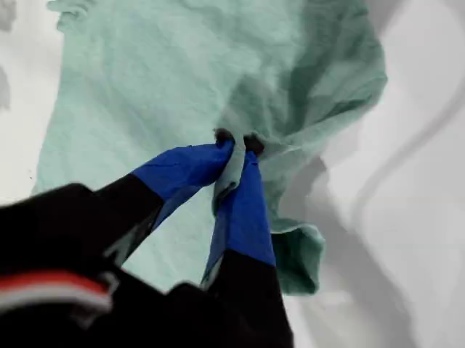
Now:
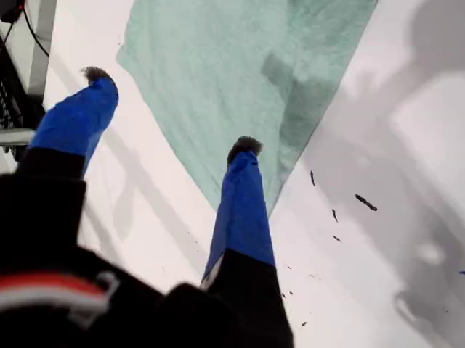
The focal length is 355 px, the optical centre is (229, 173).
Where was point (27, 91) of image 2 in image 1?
out of view
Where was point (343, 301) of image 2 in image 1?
out of view
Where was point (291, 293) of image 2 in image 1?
out of view
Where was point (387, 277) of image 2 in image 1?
out of view
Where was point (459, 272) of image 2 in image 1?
out of view
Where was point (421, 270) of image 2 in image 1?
out of view
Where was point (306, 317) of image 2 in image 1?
out of view
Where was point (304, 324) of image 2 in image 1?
out of view
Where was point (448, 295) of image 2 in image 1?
out of view
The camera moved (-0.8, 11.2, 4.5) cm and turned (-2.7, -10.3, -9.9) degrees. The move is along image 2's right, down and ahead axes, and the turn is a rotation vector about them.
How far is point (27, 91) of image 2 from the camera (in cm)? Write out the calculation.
Match in image 1: out of view, so can't triangulate
Estimated depth: about 73.8 cm
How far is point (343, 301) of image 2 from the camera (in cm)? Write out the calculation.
Match in image 1: out of view, so can't triangulate
Estimated depth: about 25.1 cm
